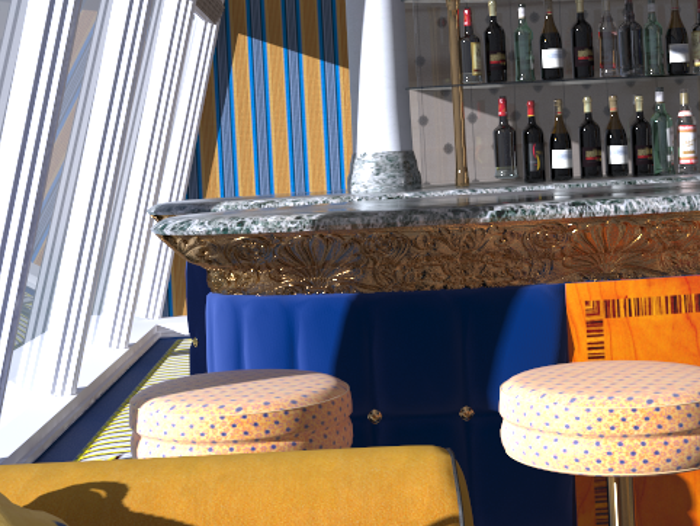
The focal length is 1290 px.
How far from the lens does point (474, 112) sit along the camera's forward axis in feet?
12.8

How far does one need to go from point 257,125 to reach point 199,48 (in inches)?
26.9

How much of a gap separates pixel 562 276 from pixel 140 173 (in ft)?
17.6

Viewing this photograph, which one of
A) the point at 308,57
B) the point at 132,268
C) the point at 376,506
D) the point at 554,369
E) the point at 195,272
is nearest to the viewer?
the point at 376,506

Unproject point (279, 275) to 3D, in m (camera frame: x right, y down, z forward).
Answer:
(-0.14, 0.02, 2.61)

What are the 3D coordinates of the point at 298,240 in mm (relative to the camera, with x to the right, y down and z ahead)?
(-102, -45, 2535)

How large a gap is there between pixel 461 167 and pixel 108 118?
2817 mm

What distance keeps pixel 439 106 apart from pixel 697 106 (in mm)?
835

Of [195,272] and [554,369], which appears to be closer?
[554,369]

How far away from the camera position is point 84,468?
4.78 feet

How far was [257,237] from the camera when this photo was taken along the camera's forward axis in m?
2.55

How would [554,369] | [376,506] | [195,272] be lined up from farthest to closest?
[195,272]
[554,369]
[376,506]

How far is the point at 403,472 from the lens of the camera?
1.41m

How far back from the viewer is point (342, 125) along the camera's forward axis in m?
9.15

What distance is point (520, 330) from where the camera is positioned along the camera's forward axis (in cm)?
257

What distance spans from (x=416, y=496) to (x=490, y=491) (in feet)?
4.08

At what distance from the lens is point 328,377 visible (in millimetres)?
2325

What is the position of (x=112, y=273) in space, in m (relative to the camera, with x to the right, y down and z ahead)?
(-2.35, 0.10, 12.76)

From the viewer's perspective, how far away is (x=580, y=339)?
259 centimetres

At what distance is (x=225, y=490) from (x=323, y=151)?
7.84 meters

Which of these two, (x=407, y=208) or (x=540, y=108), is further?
(x=540, y=108)

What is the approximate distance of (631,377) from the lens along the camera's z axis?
2.15 meters

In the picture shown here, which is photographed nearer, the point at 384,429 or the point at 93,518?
the point at 93,518
